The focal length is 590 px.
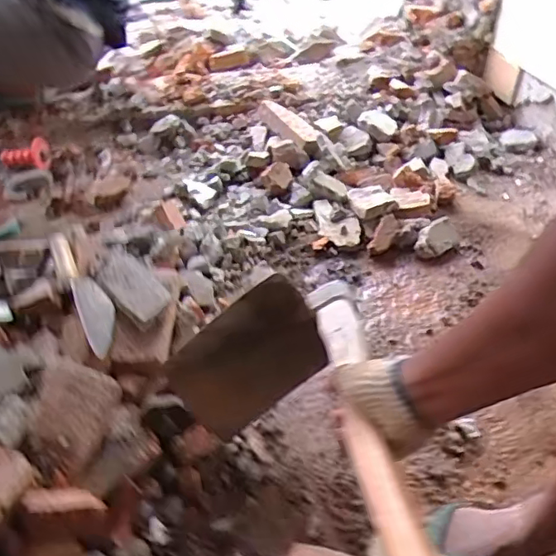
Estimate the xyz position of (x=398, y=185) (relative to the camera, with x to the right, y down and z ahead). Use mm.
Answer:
(264, -202, 1285)

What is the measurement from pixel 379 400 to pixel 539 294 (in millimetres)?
195

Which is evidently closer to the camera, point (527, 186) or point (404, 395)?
point (404, 395)

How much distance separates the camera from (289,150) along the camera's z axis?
1.346 metres

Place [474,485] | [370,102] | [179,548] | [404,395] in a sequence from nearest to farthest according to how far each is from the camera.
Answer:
[404,395] < [179,548] < [474,485] < [370,102]

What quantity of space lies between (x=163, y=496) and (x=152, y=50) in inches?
47.56

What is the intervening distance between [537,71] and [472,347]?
4.120 ft

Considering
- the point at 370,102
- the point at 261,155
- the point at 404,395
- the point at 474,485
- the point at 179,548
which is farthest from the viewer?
the point at 370,102

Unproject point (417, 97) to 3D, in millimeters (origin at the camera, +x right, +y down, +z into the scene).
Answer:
(371, -481, 1560)

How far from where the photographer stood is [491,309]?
0.440 metres

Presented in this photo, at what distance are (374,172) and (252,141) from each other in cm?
30.5

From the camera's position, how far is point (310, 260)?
3.840 ft

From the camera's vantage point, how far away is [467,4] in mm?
1549

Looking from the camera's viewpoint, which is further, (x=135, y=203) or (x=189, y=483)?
(x=135, y=203)

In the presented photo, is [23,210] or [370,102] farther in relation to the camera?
[370,102]

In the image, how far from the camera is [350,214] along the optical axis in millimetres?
1259

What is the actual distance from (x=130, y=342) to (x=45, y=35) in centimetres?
67.8

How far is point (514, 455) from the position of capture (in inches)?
34.51

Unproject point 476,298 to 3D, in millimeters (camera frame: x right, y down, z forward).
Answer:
(384, 39, 1135)

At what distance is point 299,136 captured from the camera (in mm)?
1369

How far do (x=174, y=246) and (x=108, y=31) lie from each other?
1.713 ft

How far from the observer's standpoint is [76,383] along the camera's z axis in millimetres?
775

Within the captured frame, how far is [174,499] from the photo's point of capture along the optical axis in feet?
2.550
